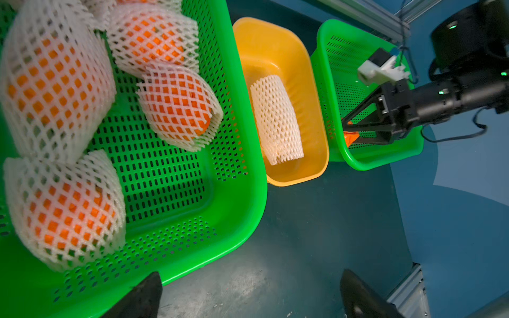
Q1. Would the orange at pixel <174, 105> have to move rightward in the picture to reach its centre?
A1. Yes

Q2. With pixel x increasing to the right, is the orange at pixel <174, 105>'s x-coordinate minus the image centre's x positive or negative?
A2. Negative

